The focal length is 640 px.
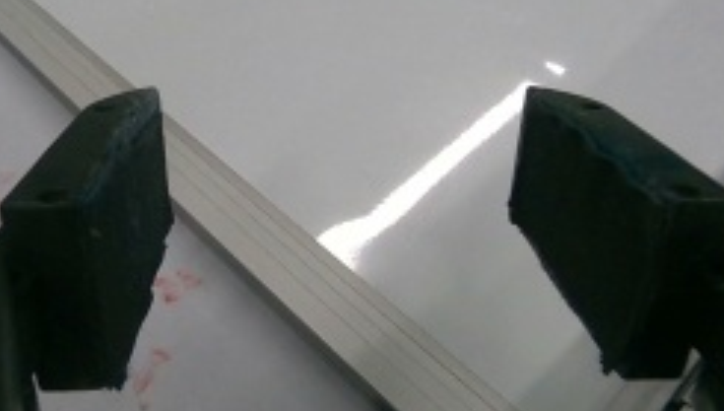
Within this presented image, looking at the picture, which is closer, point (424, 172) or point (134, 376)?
point (134, 376)

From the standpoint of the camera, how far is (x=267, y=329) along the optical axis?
153 millimetres

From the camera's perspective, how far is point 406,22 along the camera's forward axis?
202 millimetres

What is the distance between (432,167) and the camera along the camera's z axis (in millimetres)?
172

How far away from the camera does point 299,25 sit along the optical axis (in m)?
0.205

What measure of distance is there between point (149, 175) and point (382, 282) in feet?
0.239

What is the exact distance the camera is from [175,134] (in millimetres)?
175

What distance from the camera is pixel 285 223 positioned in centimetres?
15.6

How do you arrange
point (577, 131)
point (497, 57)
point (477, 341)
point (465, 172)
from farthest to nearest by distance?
point (497, 57) → point (465, 172) → point (477, 341) → point (577, 131)

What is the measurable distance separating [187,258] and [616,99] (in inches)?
4.86

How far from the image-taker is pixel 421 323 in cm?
14.8

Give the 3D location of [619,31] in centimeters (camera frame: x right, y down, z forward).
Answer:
(7.5, -5.2, 19.3)

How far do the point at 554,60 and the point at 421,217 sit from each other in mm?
66

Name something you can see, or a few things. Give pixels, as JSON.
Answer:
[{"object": "red smudges", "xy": [164, 282]}]

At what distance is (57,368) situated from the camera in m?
0.078

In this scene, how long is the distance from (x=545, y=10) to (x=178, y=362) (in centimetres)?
14.8

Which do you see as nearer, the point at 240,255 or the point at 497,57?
the point at 240,255

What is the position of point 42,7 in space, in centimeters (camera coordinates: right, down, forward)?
(-11.4, -7.1, 21.7)
